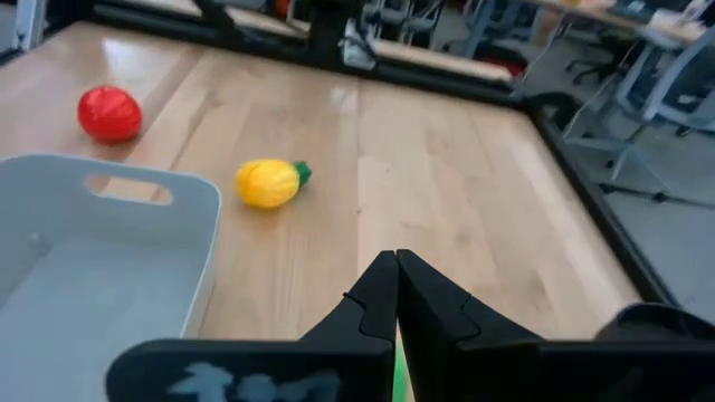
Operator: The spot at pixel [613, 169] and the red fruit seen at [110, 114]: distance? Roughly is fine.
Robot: 2.59 m
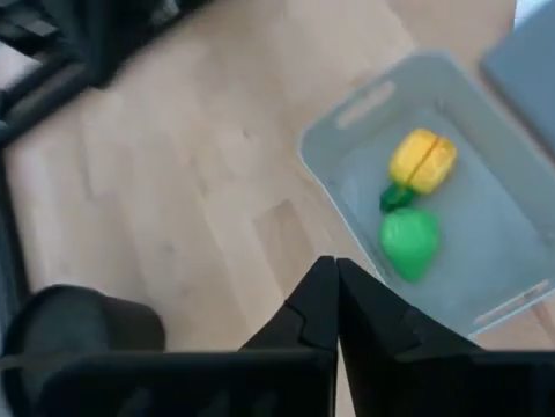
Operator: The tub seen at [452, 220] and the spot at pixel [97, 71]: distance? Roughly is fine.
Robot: 0.28 m
